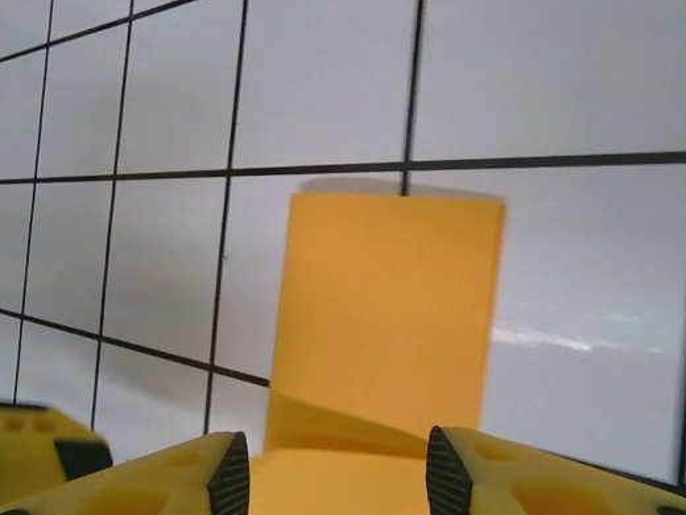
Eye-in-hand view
Of pixel (120, 322) and pixel (505, 341), which one is farther from the camera? Answer: Pixel (120, 322) is the more distant one.
Find the depth of pixel (137, 379). Answer: Looks like 29.5 cm.
Please tell me the depth of pixel (98, 258) as seen from the camera. Answer: It's 32.3 cm away.
Now determine: pixel (346, 373) or pixel (41, 264), which is farther from the camera? Answer: Pixel (41, 264), by depth.
What depth does the camera see pixel (301, 398) at? Answer: About 23.1 cm.
